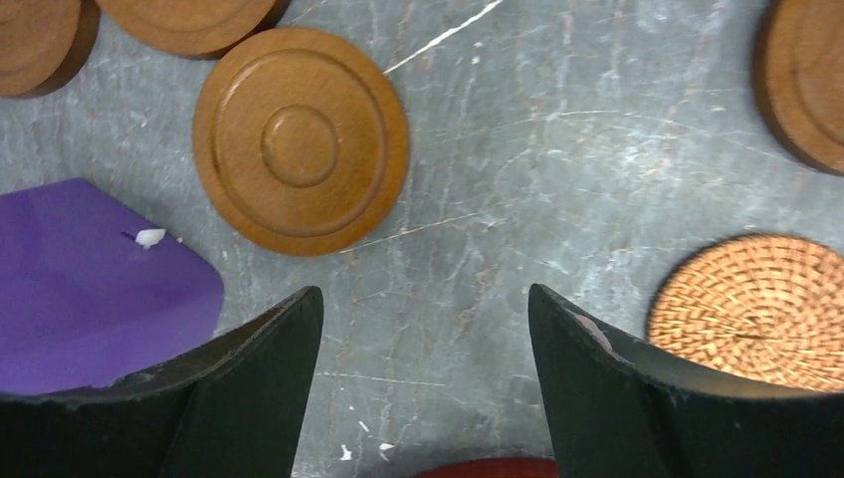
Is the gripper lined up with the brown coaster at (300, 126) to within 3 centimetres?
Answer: no
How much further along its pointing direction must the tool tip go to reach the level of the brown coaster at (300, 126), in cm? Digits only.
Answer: 9.7
